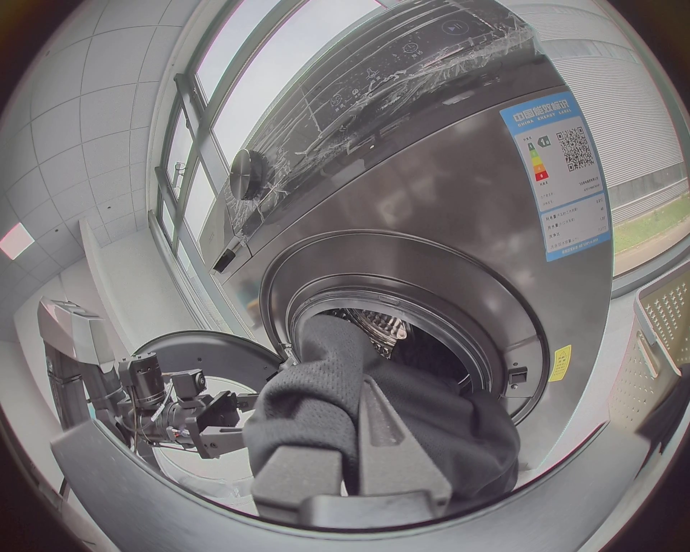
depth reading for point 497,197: 9.9 cm
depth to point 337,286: 21.9 cm
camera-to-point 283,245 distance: 21.7 cm
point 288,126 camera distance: 14.3 cm
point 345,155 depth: 13.2 cm
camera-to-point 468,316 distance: 15.5 cm
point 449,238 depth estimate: 12.9 cm
